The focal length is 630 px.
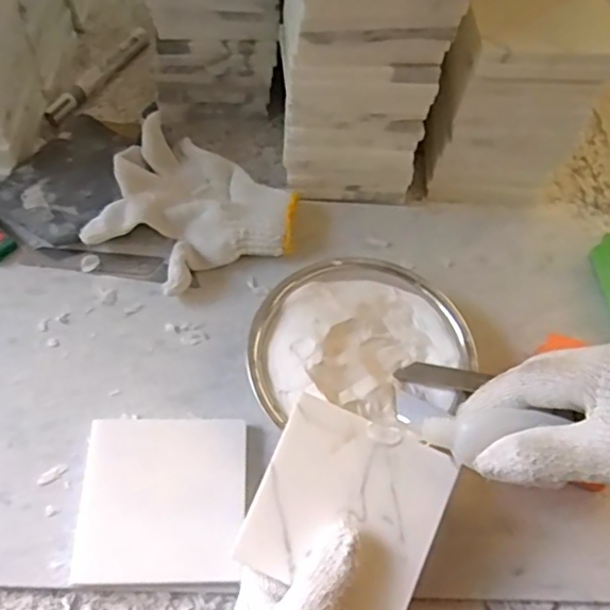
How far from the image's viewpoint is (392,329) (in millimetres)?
451

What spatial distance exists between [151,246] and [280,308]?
12.9 centimetres

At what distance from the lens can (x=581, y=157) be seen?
1.973 ft

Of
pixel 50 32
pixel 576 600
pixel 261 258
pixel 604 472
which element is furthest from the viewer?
pixel 50 32

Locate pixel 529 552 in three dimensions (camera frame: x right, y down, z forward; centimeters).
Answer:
(14.5, 15.9, 40.8)

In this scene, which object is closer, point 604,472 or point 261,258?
point 604,472

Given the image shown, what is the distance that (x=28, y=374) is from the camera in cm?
44.1

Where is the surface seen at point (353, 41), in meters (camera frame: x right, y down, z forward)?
(0.030, -0.163, 0.392)

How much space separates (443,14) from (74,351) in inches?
13.11

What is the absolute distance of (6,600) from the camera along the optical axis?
0.38 m

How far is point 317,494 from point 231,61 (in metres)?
0.37

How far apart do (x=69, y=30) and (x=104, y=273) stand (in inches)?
11.45

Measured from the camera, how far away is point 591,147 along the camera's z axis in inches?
24.07

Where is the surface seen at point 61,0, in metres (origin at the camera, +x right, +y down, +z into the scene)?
(-0.231, -0.289, 0.600)

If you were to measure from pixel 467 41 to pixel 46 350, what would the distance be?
0.37m

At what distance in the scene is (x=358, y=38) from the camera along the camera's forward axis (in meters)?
0.39

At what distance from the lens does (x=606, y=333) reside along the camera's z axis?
1.606 ft

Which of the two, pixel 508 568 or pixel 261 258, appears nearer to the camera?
pixel 508 568

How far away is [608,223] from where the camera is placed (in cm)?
55.8

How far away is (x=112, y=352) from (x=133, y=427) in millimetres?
66

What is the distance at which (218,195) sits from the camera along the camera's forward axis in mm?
520

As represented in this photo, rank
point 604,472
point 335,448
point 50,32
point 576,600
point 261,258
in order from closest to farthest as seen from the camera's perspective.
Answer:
point 604,472
point 335,448
point 576,600
point 261,258
point 50,32

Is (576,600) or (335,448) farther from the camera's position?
(576,600)
